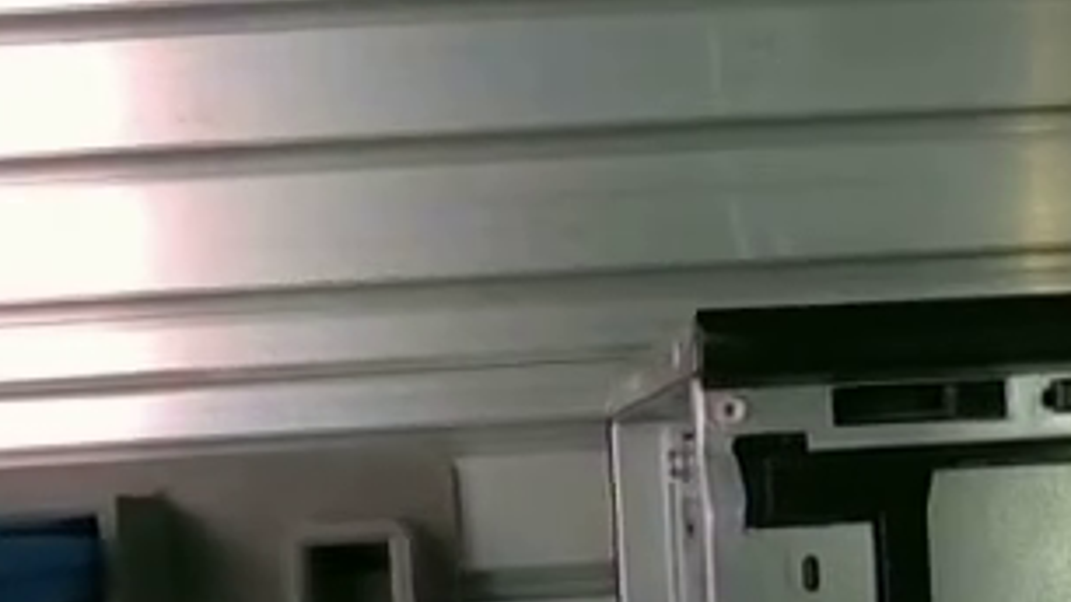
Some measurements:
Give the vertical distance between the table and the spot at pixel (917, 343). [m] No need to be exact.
Roughly 0.17 meters.
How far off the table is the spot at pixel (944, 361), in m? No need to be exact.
Roughly 0.17 meters.
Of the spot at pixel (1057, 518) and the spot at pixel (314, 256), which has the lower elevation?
The spot at pixel (314, 256).
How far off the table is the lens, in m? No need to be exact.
Roughly 0.37 meters.
